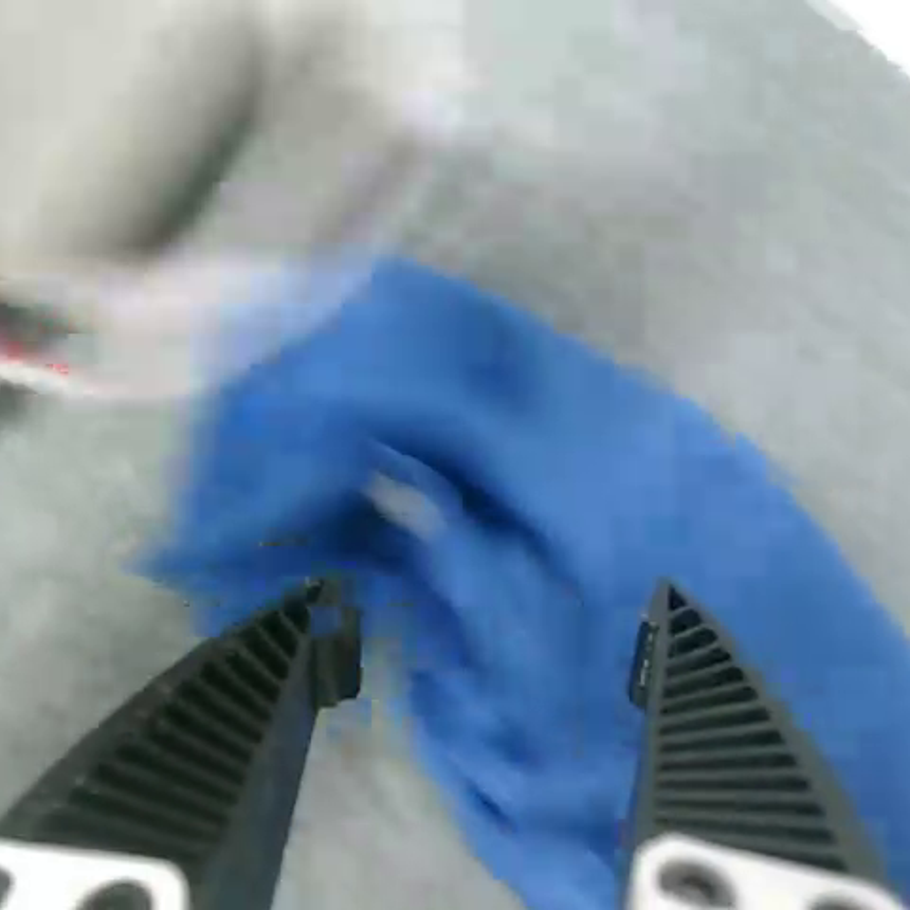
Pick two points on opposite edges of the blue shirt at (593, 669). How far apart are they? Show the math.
Real span: about 14.0 cm
Edges: (460, 827), (767, 463)
Span in the image = sqrt((767 - 460)^2 + (827 - 463)^2) = 476 px
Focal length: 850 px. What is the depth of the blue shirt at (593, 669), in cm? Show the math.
Depth = focal length * real span / span in the image = 850 * 14.0 / 476 = 25.0 cm
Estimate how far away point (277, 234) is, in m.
0.260
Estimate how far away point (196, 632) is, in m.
0.240
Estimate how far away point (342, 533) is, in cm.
24.8
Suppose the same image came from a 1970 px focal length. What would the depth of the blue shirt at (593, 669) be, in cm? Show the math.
Depth = focal length * real span / span in the image = 1970 * 14.0 / 476 = 57.9 cm
